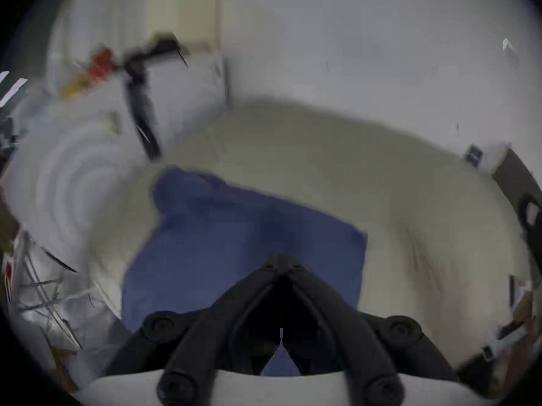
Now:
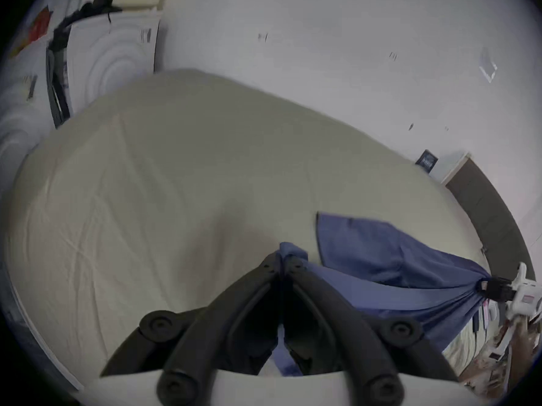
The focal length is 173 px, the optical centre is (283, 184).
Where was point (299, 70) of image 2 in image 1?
[361, 89]
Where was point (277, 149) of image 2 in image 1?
[373, 169]
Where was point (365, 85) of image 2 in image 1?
[417, 96]
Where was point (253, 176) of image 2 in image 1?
[369, 193]
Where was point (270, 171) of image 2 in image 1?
[376, 188]
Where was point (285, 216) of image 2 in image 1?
[396, 220]
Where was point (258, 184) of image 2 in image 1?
[374, 199]
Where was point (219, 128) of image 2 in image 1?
[327, 156]
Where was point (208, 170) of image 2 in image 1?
[340, 193]
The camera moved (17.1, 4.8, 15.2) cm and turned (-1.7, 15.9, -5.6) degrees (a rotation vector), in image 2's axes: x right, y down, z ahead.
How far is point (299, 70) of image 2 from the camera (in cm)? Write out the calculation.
Same point in image 1: (361, 89)
Lens distortion: too large to triangulate
Estimated depth ≈ 76.1 cm
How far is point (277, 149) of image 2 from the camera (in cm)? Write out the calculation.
Same point in image 1: (373, 169)
Lens distortion: too large to triangulate
Estimated depth ≈ 46.5 cm
